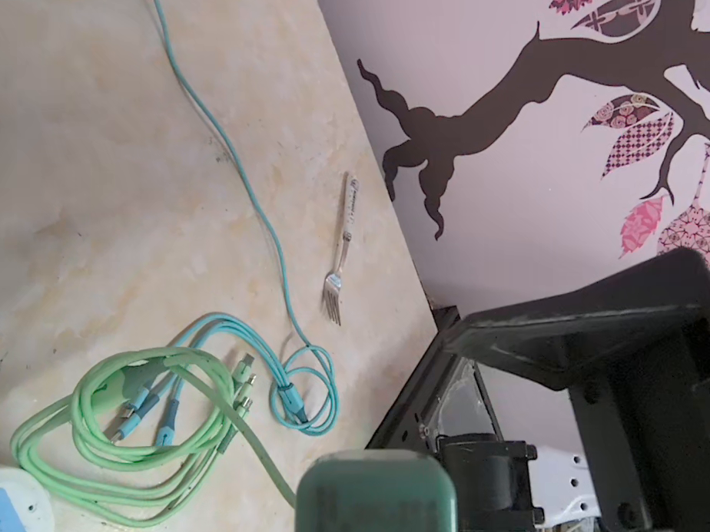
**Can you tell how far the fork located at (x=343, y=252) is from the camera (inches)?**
21.5 in.

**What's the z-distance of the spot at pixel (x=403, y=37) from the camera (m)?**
0.673 m.

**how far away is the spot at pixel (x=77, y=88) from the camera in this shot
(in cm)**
34.2 cm.

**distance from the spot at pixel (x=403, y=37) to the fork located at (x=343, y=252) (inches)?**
11.9 in.

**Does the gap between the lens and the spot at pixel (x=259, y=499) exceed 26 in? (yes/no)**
No.

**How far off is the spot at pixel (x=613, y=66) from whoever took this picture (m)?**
0.580 m.

